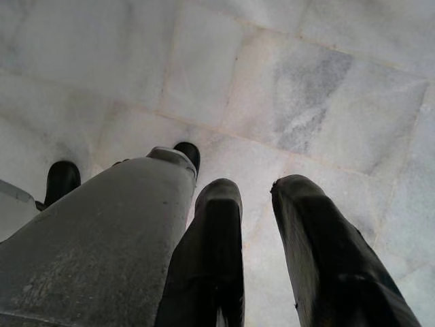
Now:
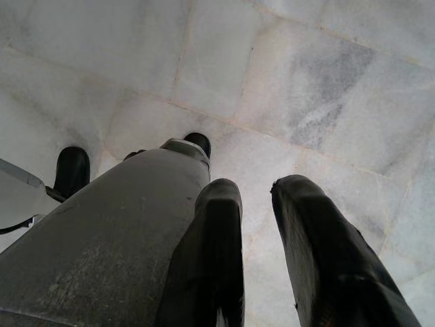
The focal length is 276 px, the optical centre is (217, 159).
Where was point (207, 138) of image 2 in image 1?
[196, 147]
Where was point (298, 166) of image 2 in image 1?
[286, 171]
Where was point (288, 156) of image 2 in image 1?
[276, 161]
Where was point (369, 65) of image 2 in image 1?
[349, 70]
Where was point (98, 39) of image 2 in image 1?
[85, 54]
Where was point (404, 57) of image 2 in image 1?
[381, 62]
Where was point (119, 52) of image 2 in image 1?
[106, 66]
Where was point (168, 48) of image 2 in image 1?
[154, 60]
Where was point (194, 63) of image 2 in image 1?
[180, 75]
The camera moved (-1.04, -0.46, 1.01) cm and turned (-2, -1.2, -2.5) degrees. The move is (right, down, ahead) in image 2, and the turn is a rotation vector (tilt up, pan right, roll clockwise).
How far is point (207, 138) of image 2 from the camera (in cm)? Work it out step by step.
In image 1: (196, 147)
Lens distortion: small
Without the rotation = (196, 147) rotated by (2, 1.2, 2.5) degrees = (203, 137)
Shift in x = 203 − 207 = -4 px, too small to triangulate
Depth by eye ≈ 62.7 cm
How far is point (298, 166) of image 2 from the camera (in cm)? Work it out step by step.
In image 1: (286, 171)
Lens distortion: small
Without the rotation = (286, 171) rotated by (2, 1.2, 2.5) degrees = (292, 165)
Shift in x = 292 − 298 = -6 px, too small to triangulate
Depth by eye ≈ 63.3 cm
